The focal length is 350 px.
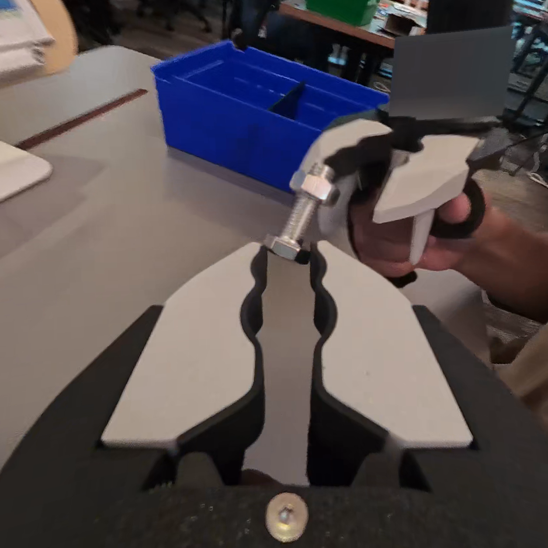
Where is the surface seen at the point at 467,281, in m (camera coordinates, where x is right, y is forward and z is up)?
(0.236, 0.416, -0.008)

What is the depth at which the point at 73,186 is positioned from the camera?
1.365 feet

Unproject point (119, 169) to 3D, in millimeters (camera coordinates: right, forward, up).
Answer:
(-193, 454, 133)

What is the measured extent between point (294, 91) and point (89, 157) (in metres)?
0.303

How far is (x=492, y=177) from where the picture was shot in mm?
2383

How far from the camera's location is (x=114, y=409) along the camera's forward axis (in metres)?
0.070

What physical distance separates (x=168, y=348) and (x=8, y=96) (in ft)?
2.080

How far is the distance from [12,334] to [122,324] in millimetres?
77

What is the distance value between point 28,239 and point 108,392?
34.7cm

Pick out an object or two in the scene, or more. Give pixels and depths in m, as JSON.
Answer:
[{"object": "steel bolt", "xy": [296, 216], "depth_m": 0.129}, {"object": "blue bin", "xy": [237, 125], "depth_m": 0.440}, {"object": "grey table", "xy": [8, 285], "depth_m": 0.312}, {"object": "nut", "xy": [315, 187], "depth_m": 0.124}]

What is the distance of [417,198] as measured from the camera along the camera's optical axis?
5.64 inches

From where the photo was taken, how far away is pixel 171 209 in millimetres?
417

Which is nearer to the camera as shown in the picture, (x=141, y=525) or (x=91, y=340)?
(x=141, y=525)

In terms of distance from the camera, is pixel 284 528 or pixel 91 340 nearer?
pixel 284 528

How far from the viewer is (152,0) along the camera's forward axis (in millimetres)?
3504

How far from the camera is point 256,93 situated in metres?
0.602

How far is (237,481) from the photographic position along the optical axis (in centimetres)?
23.6
